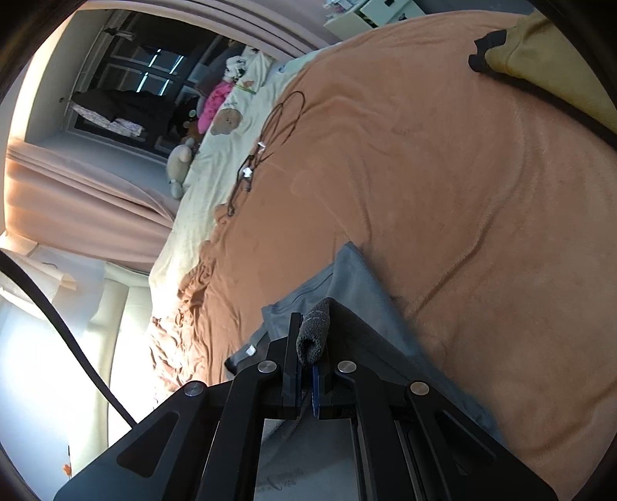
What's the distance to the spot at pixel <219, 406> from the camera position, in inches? About 2.5 in.
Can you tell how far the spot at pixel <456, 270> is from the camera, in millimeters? I'd estimate 151 mm.
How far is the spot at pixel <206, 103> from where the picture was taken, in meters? About 1.288 m from the camera.
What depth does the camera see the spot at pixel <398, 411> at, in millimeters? Estimated at 65 mm.
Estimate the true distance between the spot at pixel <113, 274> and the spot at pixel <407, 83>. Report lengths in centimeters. Somewhere around 203.4 cm.
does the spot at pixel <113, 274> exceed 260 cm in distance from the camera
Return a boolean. false
